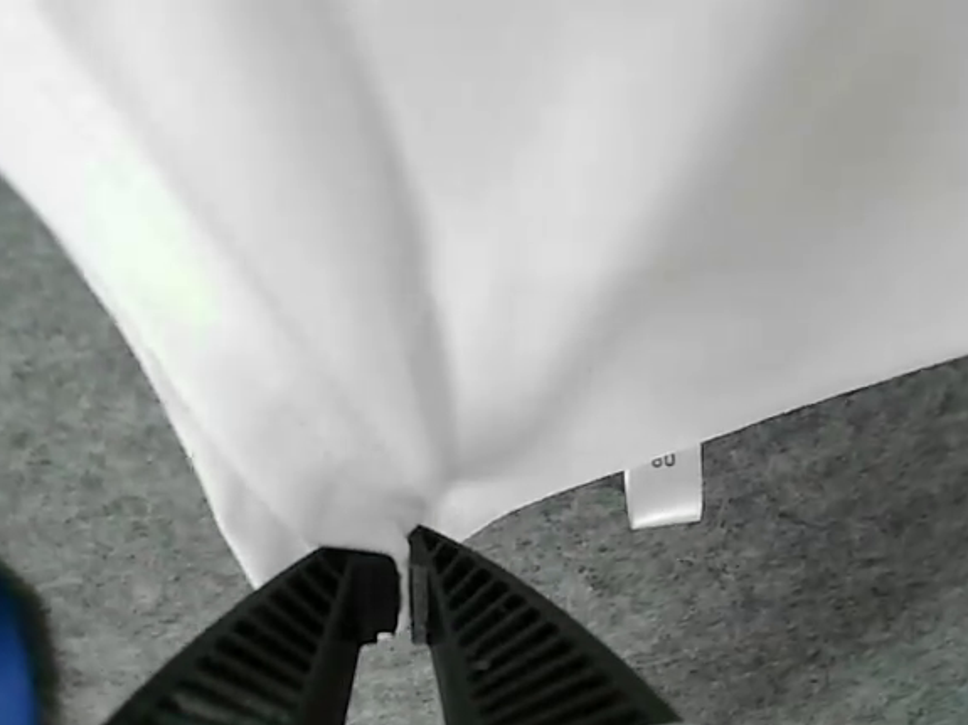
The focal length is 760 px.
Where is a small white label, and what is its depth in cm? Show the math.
Pixel: (664, 488)
Edges: (624, 491), (703, 482)
Apparent span = sqrt((703 - 624)^2 + (491 - 482)^2) = 80 px
Actual span ≈ 1.5 cm
Distance from the camera = focal length * actual span / apparent span = 760 * 1.5 / 80 = 14.2 cm
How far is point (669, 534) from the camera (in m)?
0.163
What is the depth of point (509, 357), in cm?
12.3
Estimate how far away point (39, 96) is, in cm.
9.4
